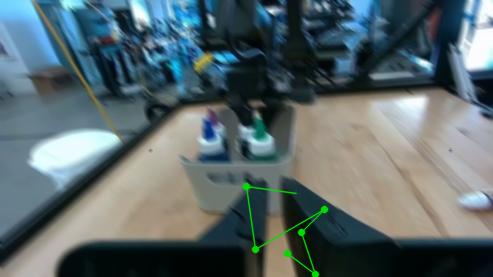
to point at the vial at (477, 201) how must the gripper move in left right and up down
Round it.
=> 24 centimetres to the right / 10 centimetres down.
